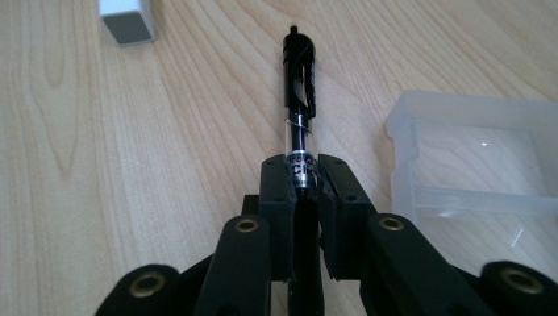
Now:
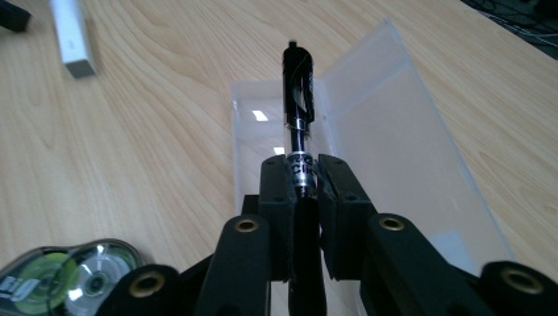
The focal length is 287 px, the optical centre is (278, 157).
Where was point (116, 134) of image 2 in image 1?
[177, 163]
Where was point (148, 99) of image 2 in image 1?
[234, 96]
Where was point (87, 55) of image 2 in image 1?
[141, 5]
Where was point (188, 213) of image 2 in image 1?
out of view
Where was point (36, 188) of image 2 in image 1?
[31, 257]
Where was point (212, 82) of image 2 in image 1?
[347, 76]
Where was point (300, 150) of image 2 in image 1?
moved
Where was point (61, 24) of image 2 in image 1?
out of view
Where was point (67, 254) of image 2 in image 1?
out of view
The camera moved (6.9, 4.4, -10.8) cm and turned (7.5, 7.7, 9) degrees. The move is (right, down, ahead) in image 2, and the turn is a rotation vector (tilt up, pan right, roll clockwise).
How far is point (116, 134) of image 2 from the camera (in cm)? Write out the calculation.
Same point in image 1: (177, 163)
Lens distortion: small
Without the rotation = (177, 163) rotated by (-7.5, -7.7, -9) degrees = (135, 223)
Disparity in y = 223 - 134 = 89 px
Pixels from centre = 223 - 157 = 66 px
Depth = (focal length · move down - pixels from centre · move ahead) / disparity = (287 · 4.4 - 66 · (-10.8)) / 89 = (1262.8 - (-712.8)) / 89 = 1975.6 / 89 = 22.2 cm
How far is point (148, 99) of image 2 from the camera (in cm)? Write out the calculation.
Same point in image 1: (234, 96)
Lens distortion: small
Without the rotation = (234, 96) rotated by (-7.5, -7.7, -9) degrees = (188, 144)
Disparity in y = 144 - 99 = 45 px
Pixels from centre = 144 - 157 = -13 px
Depth = (focal length · move down - pixels from centre · move ahead) / disparity = (287 · 4.4 - (-13) · (-10.8)) / 45 = (1262.8 - 140.4) / 45 = 1122.4 / 45 = 24.9 cm
